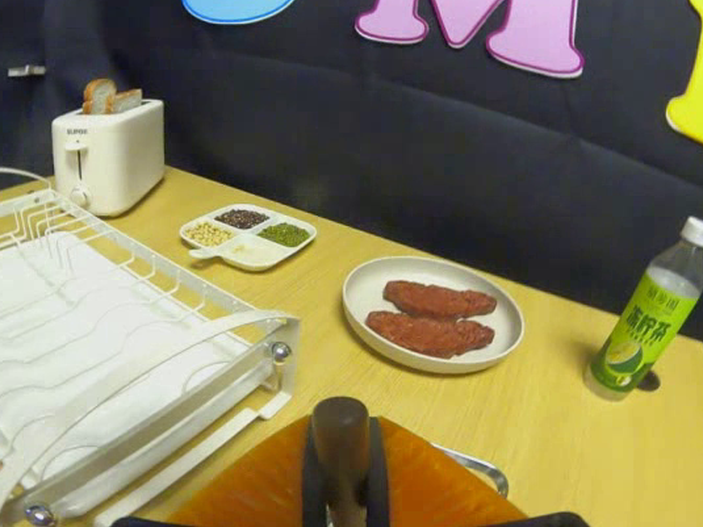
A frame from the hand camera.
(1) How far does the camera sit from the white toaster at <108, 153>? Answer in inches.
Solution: Around 19.1 inches
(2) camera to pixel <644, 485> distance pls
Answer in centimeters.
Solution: Around 25.7 centimeters
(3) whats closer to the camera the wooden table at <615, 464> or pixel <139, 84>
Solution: The wooden table at <615, 464>
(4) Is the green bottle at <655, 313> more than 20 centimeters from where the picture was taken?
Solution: Yes
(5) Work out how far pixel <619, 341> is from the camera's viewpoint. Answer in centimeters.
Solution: Around 34.5 centimeters
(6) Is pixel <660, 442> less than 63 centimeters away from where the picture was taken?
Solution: Yes
